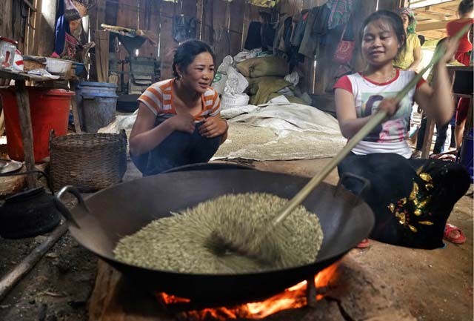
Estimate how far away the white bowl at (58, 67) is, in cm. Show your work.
Endpoints: (45, 63), (71, 67)
Physical size ≈ 26.0 cm
Size in the image = √((71 − 45)² + (67 − 63)²) = 26 px
Focal length ≈ 350 px
Depth = focal length × physical size ÷ size in the image = 350 × 26.0 ÷ 26 = 350.0 cm
